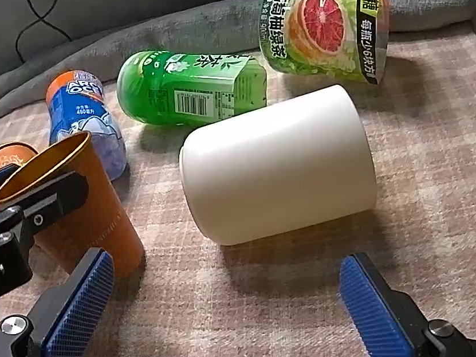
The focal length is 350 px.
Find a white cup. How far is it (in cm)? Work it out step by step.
Pixel: (286, 165)
Edge pixels: (185, 195), (367, 142)
Span in pixels = sqrt((367 - 185)^2 + (195 - 142)^2) = 190 px
True span: about 9.2 cm
Distance = focal length * true span / span in pixels = 350 * 9.2 / 190 = 16.9 cm
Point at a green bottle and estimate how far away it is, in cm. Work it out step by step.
Pixel: (162, 88)
Edge pixels: (117, 85), (265, 92)
Span in pixels = sqrt((265 - 117)^2 + (92 - 85)^2) = 148 px
True span: about 12.1 cm
Distance = focal length * true span / span in pixels = 350 * 12.1 / 148 = 28.6 cm
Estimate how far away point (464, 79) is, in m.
0.242
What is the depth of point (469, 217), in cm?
17.0
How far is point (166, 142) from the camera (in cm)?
30.0
